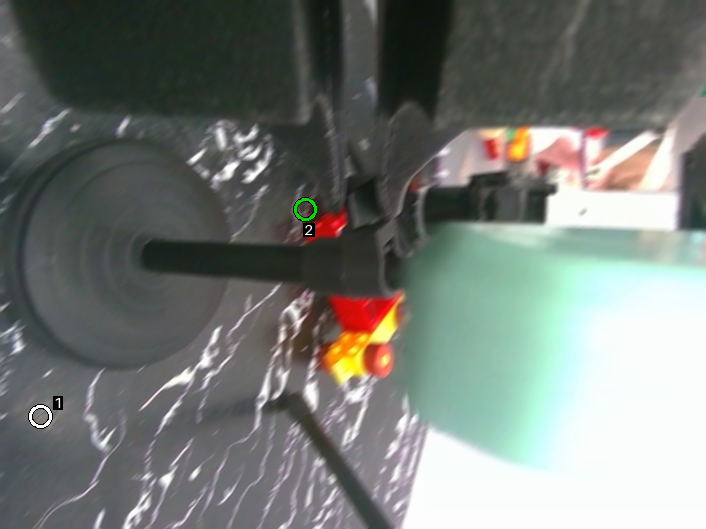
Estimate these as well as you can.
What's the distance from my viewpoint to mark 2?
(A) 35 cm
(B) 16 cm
A
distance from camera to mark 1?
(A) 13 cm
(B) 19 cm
B
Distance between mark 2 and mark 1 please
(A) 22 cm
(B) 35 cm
A
